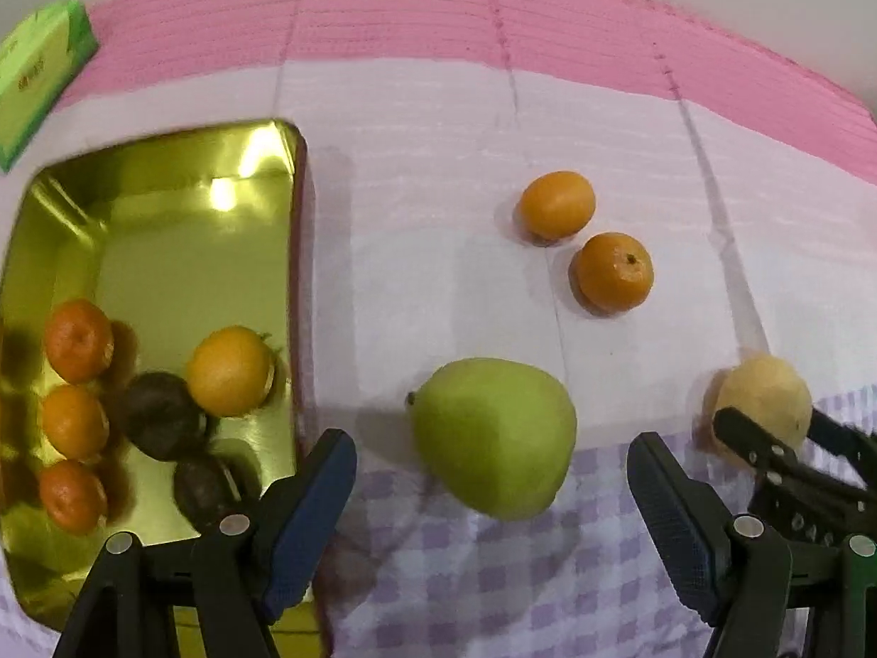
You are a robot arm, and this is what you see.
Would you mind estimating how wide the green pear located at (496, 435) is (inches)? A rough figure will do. 3 inches, roughly.
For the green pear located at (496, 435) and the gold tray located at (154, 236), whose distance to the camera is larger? My answer is the gold tray.
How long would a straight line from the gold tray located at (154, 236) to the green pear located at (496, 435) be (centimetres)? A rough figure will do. It's about 22 centimetres.
